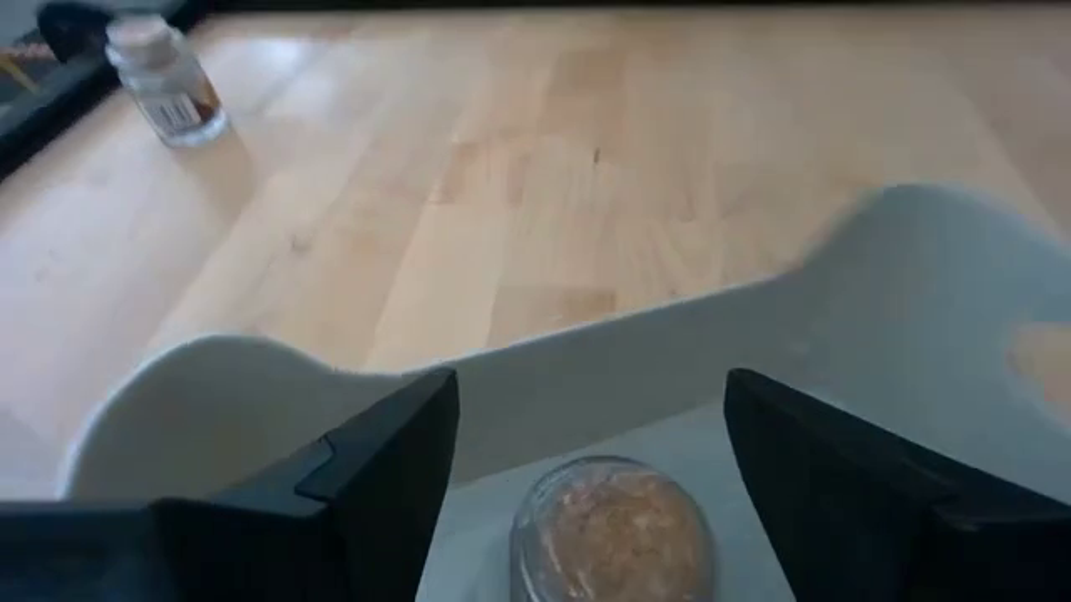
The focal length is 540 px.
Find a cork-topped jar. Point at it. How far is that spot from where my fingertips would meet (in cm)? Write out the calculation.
Where the fingertips would meet: pixel (590, 401), depth ≈ 11.0 cm
Cork-topped jar: pixel (151, 56), depth ≈ 28.8 cm
Ahead = object depth − fingertip depth = 28.8 − 11.0 = 17.8 cm
Right of the fingertips ≈ -21.9 cm
Down from the fingertips ≈ -15.4 cm
Distance = √(ahead² + right² + down²) = √(17.8² + (-21.9)² + (-15.4)²) = 32.1 cm
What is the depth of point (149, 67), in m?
0.29
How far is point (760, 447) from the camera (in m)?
0.09
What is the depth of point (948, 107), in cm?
29.0
